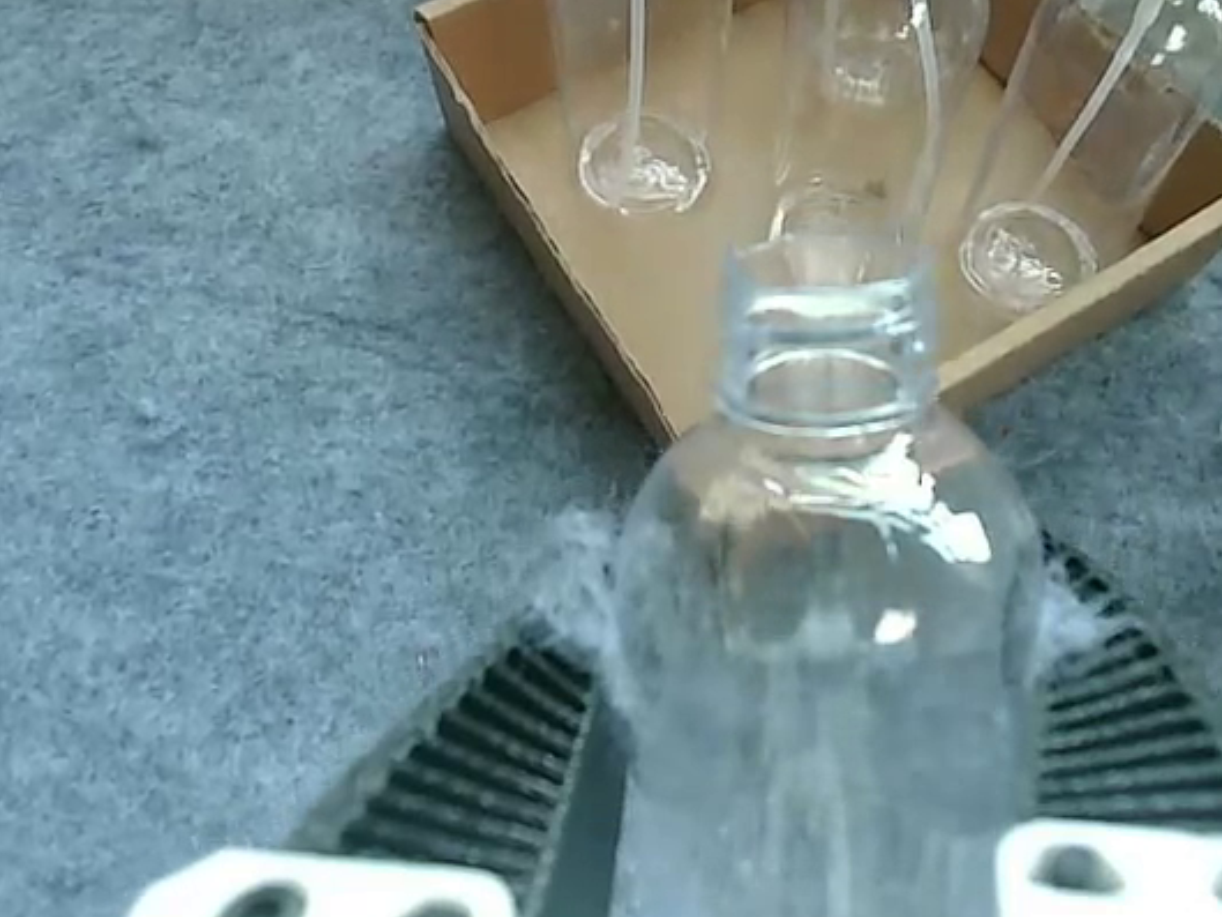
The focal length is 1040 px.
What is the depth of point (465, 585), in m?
0.239
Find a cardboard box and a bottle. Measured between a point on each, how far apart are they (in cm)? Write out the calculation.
Cardboard box: at (636, 282), depth ≈ 27.7 cm
Bottle: at (1130, 51), depth ≈ 20.1 cm
Difference in the image plane ≈ 10.8 cm
Depth difference = 27.7 - 20.1 = 7.6 cm
Distance = √(difference in the image plane² + depth difference²) = √(10.8² + 7.6²) = 13.2 cm
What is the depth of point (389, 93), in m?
0.304
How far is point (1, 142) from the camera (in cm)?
28.9
